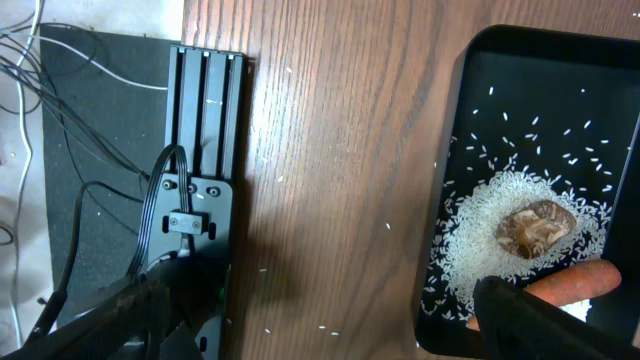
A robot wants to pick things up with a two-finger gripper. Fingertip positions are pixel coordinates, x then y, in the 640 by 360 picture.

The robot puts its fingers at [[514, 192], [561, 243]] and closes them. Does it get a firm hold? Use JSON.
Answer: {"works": true}

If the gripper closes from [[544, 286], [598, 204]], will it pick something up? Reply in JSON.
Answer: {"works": false, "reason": "misses"}

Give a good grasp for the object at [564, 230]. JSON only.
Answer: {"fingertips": [[503, 267], [555, 183]]}

